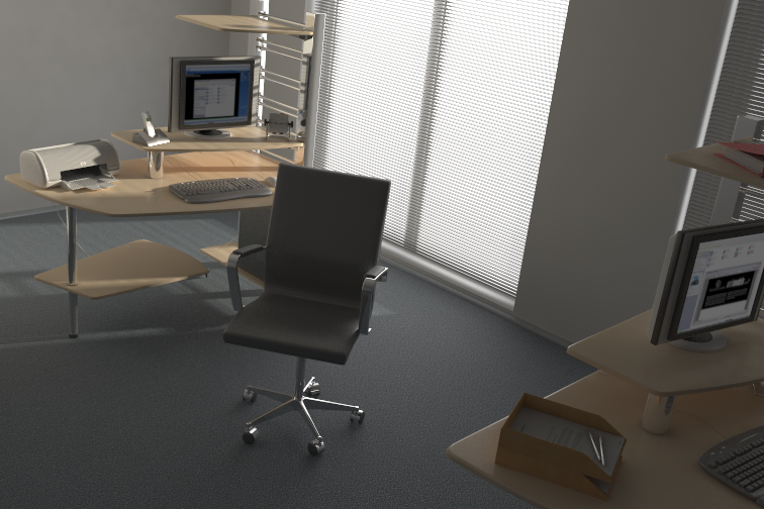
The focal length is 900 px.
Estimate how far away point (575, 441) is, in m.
2.461
